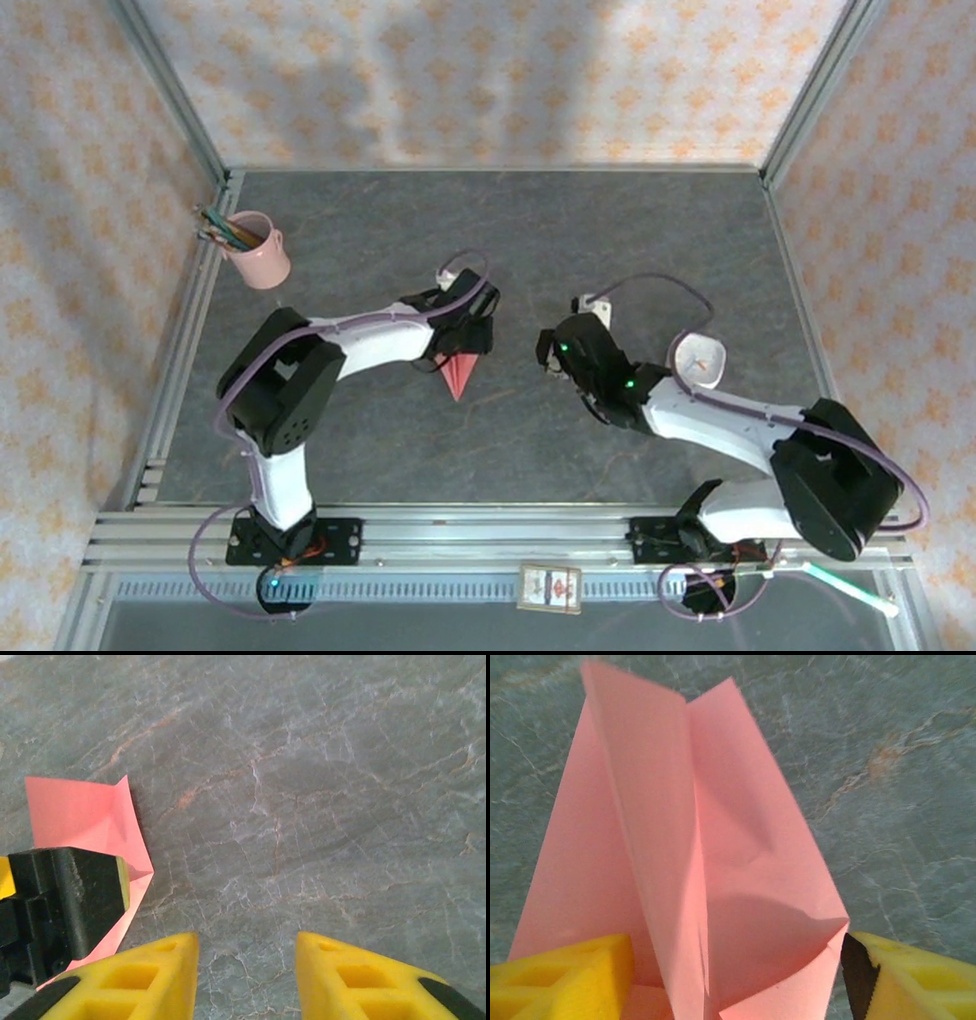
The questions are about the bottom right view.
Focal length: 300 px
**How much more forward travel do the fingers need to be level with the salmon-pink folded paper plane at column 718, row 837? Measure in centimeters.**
I'd say 3.2 cm.

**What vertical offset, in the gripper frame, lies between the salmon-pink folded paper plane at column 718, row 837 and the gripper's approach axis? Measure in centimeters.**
Nudge it 2.3 cm up.

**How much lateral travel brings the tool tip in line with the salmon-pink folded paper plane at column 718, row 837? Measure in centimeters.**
Roughly 0.6 cm to the left.

